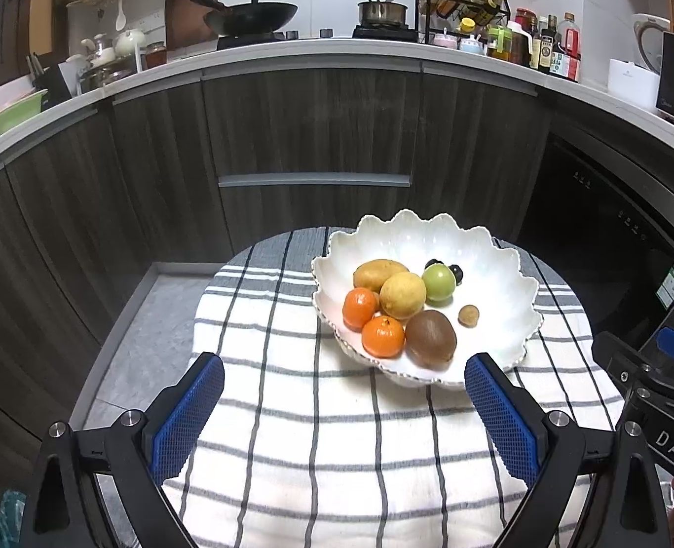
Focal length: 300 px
I wonder if the wok at pixel column 249, row 16 is further away from the camera than the lemon at pixel column 402, row 295. Return a boolean.
Answer: True
Guess how far the green fruit at pixel column 438, row 281 is from the lens. Report lengths in m.
Answer: 0.367 m.
The grey-striped cloth at pixel column 338, row 453 closer than the white scalloped bowl at pixel column 496, row 275? Return a boolean.
Answer: True
Judging from the image, how far is the white scalloped bowl at pixel column 496, row 275 from the small brown fruit at pixel column 469, row 316, in m?
Answer: 0.084 m.
How far is the yellow mango at pixel column 379, row 275 beyond the spot at column 388, row 527 as seen from the camera, in m?
Answer: 0.190 m.
